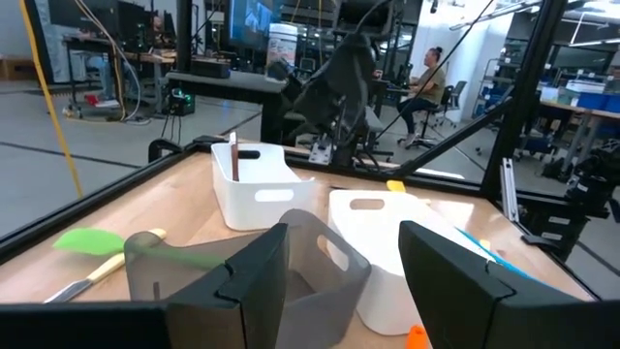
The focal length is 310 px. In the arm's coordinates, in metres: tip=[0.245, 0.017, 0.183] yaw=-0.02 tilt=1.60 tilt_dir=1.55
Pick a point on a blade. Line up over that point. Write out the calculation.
Blade: at (68, 294)
Where the gripper would land: below the image
Gap right in the image: about -0.231 m
Gap up in the image: about 0.160 m
Image right, in the arm's axes = (cos(yaw), sin(yaw)) = (cos(-0.02), sin(-0.02)) = (1.000, -0.020)
Image up, in the arm's axes = (-sin(yaw), cos(yaw)) = (0.020, 1.000)
Move = gap right * image right + gap up * image up = -0.231 * (1.000, -0.020) + 0.160 * (0.020, 1.000) = (-0.228, 0.165) m
New position = tip + move = (0.245, 0.017) + (-0.228, 0.165) = (0.017, 0.182) m
Length of the move = sqrt((-0.228)^2 + 0.165^2) = 0.281 m
Already lined up (within 0.02 m)? 0.281 >= 0.02, so no
